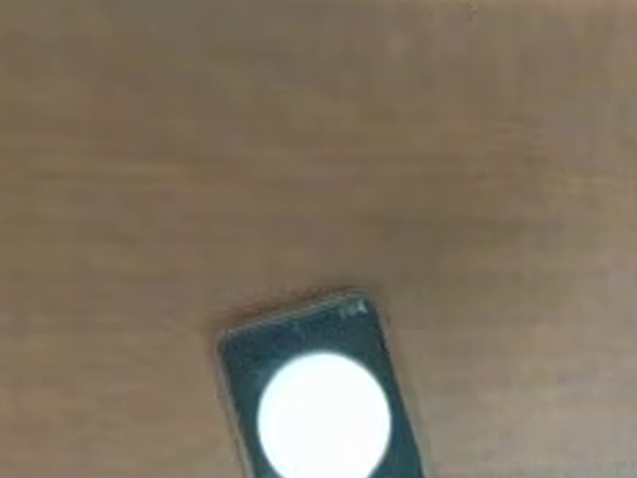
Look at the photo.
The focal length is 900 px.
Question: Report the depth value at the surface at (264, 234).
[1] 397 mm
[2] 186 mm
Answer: 1

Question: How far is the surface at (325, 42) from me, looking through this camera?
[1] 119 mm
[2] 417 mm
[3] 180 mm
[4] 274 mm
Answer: 2

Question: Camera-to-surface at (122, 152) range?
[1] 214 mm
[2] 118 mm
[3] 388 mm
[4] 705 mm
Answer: 3

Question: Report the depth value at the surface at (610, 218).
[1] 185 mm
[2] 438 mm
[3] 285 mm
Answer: 2

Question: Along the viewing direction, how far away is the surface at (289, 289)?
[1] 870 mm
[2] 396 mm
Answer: 2

